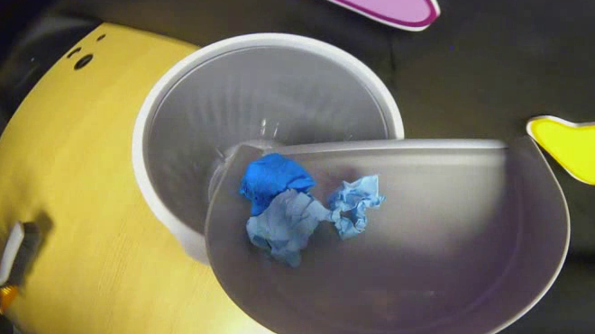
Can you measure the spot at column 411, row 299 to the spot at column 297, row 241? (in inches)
About 3.0 in, straight-line.

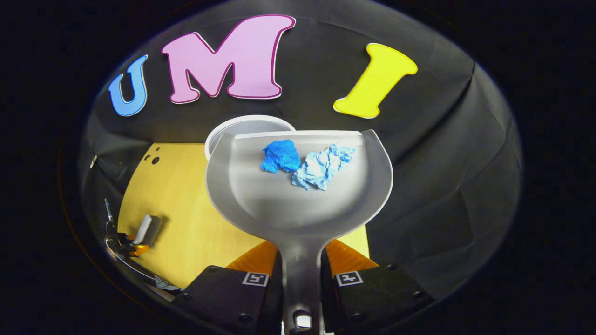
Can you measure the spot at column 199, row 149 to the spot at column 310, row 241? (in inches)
About 25.7 in, straight-line.

